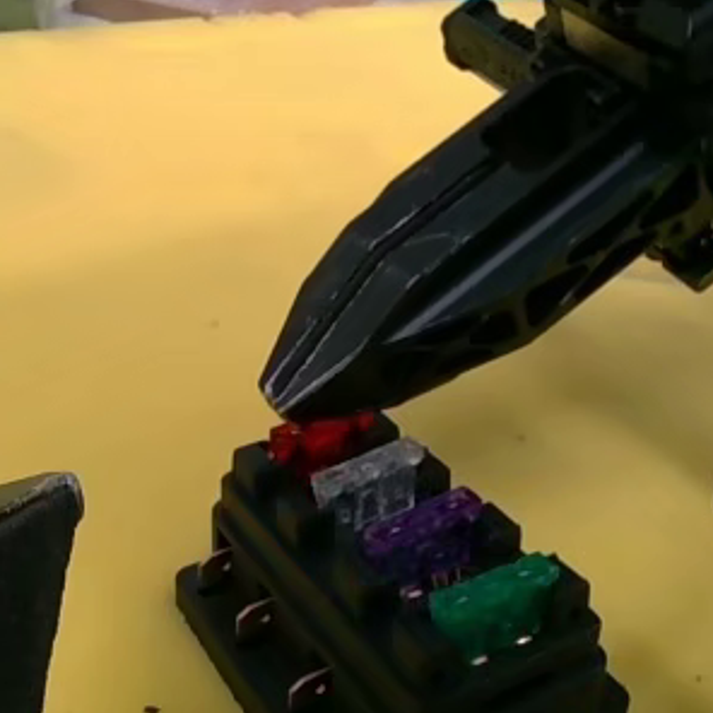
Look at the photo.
Q: Toward which side of the frame must the red fuse seen at (x=321, y=439) be moved to get to the green fuse seen at (x=497, y=603)? Say left or right.
A: right
Q: Horizontally in the image, is the pale grey fuse seen at (x=369, y=480) on the left or the right of the green fuse seen at (x=497, y=603)?
A: left
Q: Using the fuse box seen at (x=393, y=661) as the origin, is the pale grey fuse seen at (x=369, y=480) up or down along the image's vertical axis?
A: up
